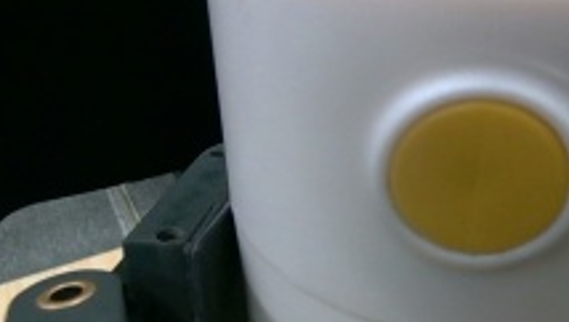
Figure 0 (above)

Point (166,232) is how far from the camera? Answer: 7.6 centimeters
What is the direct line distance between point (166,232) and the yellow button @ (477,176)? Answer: 4.3 centimeters
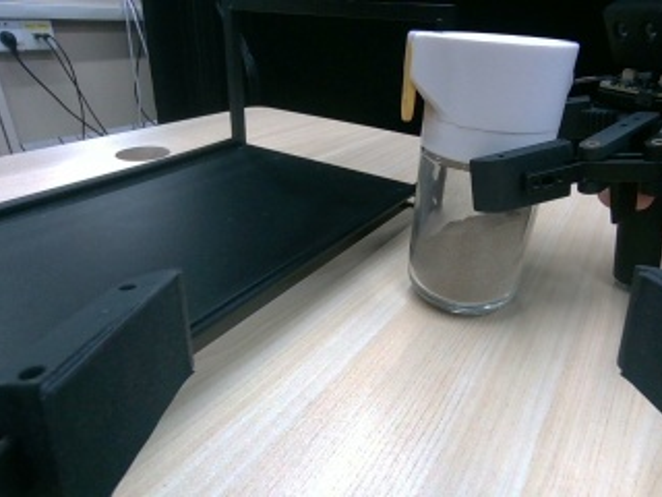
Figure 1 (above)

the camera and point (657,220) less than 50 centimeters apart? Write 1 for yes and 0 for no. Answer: 1
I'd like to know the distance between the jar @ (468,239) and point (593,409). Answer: 9.0 centimeters
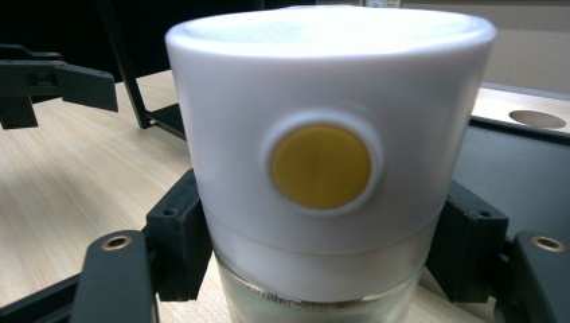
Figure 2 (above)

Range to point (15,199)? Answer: 26.3 centimeters
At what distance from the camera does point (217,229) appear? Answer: 6.8 centimeters
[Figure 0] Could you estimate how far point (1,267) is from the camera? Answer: 149.9 centimeters
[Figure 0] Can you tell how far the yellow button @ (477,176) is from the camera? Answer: 4.8 centimeters
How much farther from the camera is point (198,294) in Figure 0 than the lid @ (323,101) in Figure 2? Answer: 3.1 centimeters
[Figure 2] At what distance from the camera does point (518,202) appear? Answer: 22.2 centimeters
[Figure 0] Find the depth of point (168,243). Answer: 7.3 centimeters
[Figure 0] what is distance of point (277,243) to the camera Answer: 6.4 centimeters
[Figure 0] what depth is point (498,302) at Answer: 5.5 centimeters
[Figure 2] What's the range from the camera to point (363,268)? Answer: 6.1 centimeters
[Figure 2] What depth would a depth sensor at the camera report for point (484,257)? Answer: 7.0 centimeters
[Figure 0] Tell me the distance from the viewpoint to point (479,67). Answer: 4.4 centimeters
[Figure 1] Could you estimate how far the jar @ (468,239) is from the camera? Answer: 20.7 centimeters
